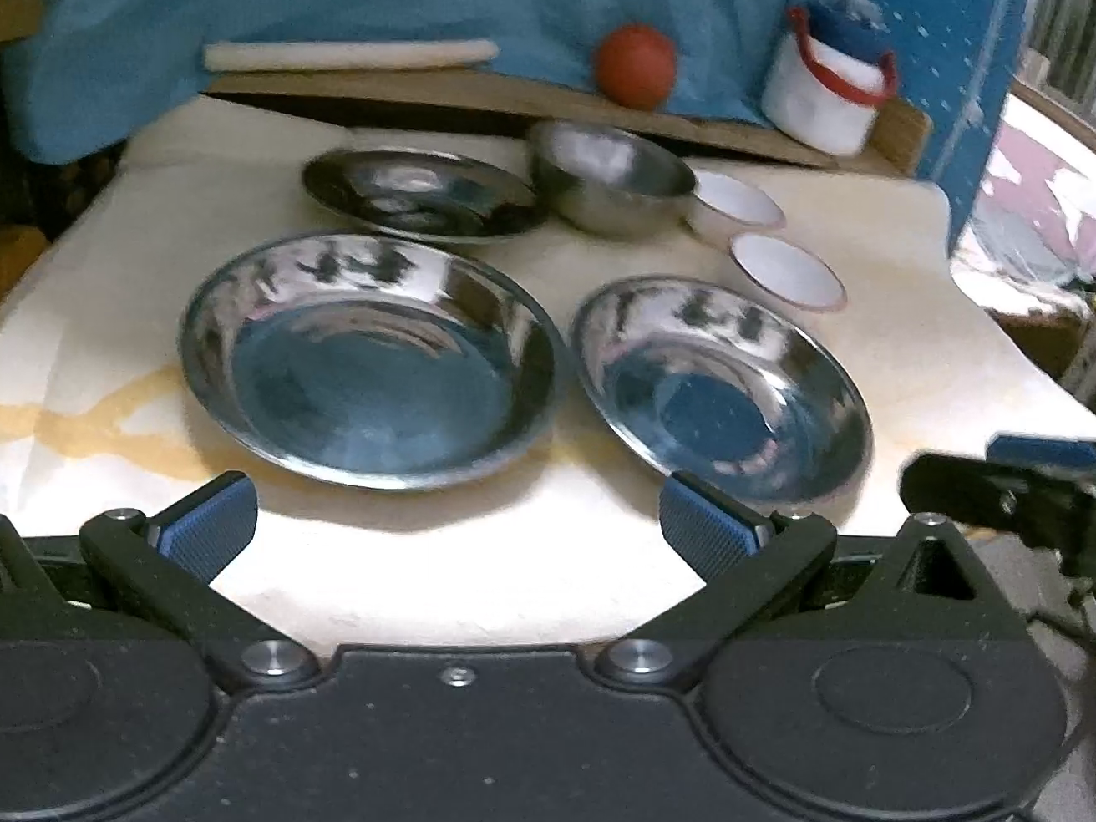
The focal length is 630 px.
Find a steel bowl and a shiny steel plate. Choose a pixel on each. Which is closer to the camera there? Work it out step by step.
Steel bowl: pixel (360, 359), depth ≈ 28.7 cm
Shiny steel plate: pixel (430, 197), depth ≈ 43.7 cm
Depths: 28.7 < 43.7
Closer: steel bowl
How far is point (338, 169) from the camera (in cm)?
41.0
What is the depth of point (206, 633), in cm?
6.2
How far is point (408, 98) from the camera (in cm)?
44.8
